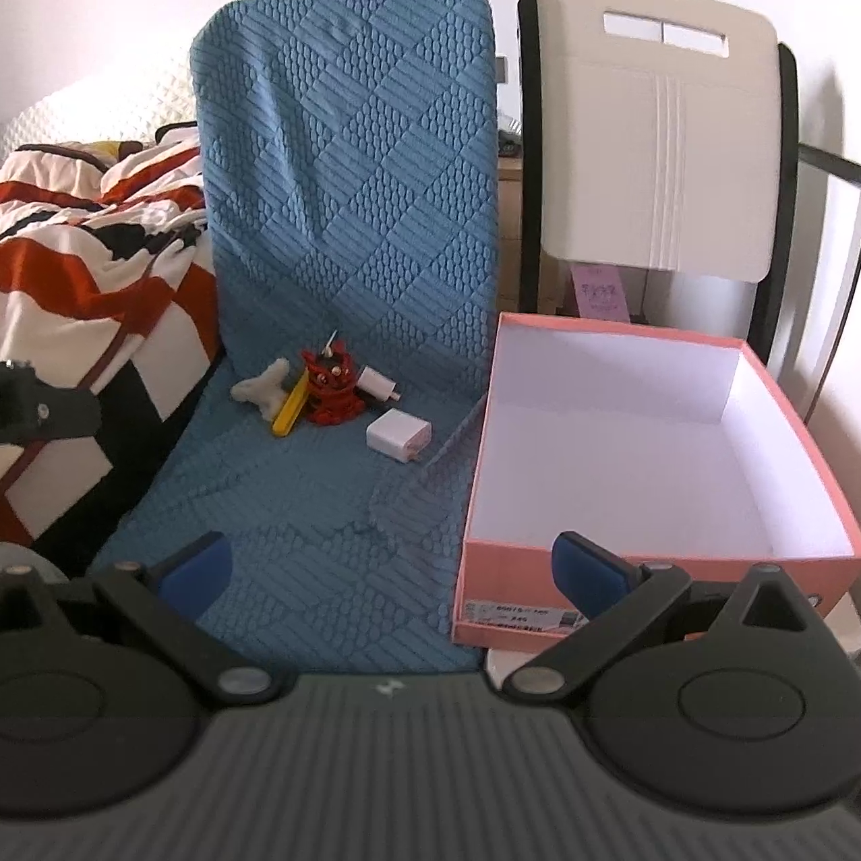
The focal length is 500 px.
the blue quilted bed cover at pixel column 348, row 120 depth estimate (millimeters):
450
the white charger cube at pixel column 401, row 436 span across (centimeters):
6.0
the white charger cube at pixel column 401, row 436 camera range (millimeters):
491
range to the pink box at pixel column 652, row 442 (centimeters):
50.1
